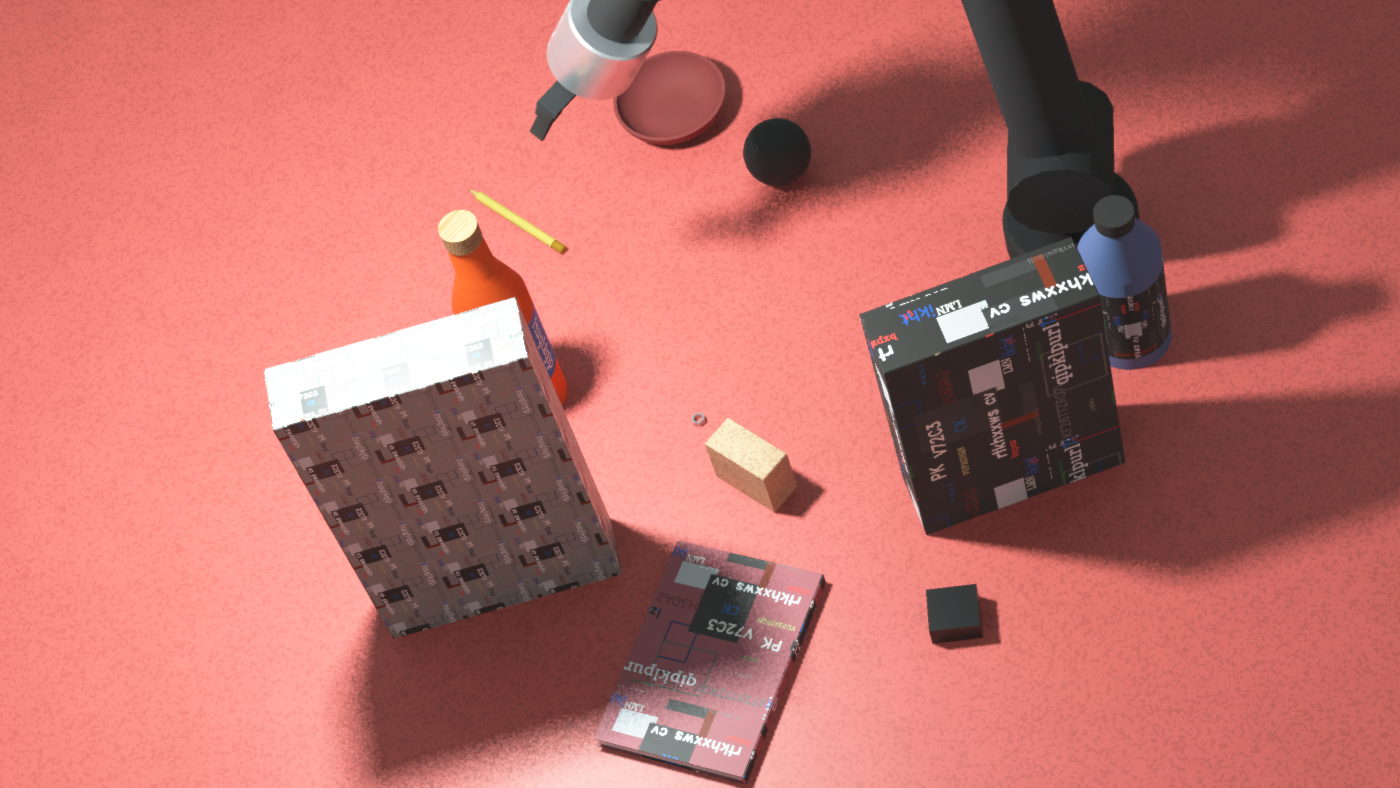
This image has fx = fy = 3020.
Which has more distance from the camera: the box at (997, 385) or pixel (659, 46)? Pixel (659, 46).
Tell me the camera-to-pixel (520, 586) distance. 2.33 metres.
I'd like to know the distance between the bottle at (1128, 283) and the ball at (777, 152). 0.36 metres.
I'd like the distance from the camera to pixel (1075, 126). 2.28 metres.
